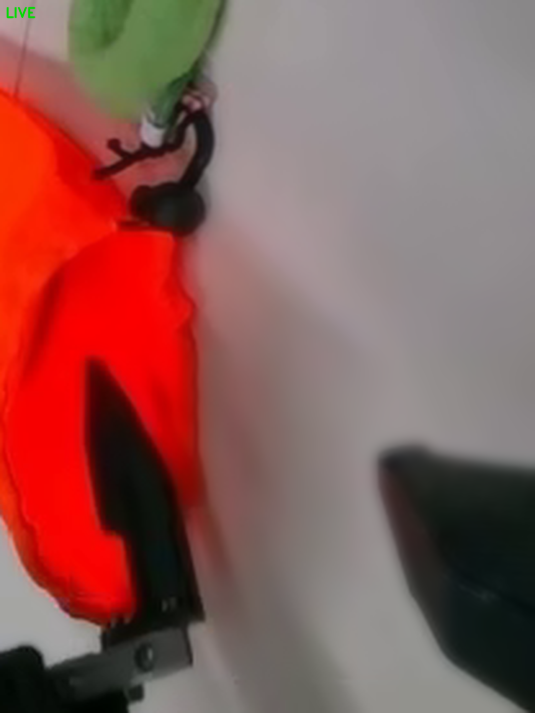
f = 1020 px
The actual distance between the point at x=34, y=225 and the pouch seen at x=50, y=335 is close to 0.033 m.
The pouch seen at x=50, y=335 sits 0.281 m from the camera.
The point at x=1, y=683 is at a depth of 0.246 m.
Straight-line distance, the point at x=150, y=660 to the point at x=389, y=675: 0.063 m.
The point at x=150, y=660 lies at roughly 0.265 m from the camera.
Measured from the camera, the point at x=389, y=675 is 0.236 m away.
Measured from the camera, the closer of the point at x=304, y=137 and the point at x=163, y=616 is the point at x=304, y=137.
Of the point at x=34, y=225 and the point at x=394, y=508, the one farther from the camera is the point at x=34, y=225.
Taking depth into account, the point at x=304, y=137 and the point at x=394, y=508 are 0.146 m apart.
